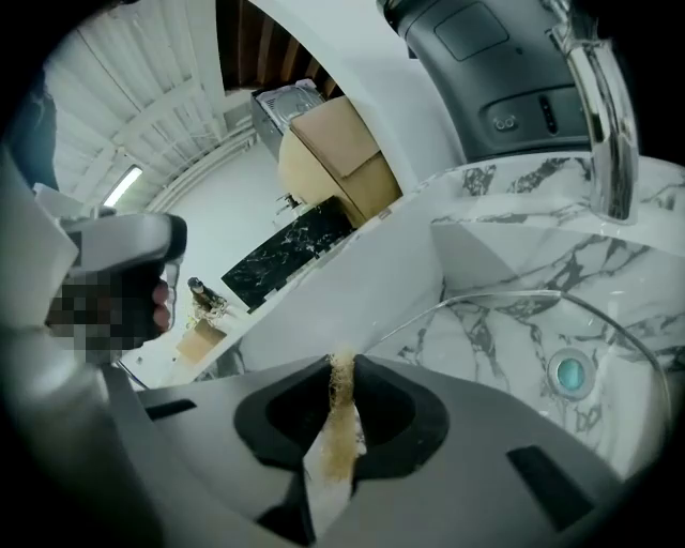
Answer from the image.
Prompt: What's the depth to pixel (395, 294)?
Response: The camera is 18.1 cm from pixel (395, 294).

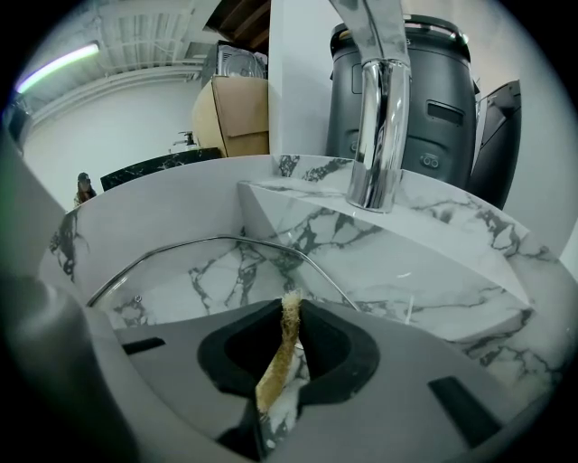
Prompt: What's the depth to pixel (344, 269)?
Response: The camera is 12.8 cm from pixel (344, 269).

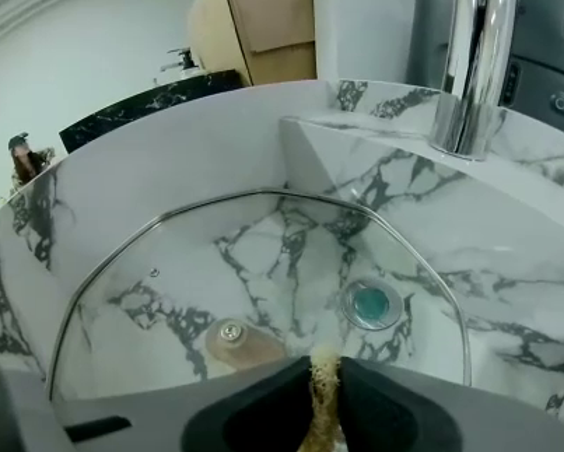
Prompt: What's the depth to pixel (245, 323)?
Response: The camera is 18.4 cm from pixel (245, 323).

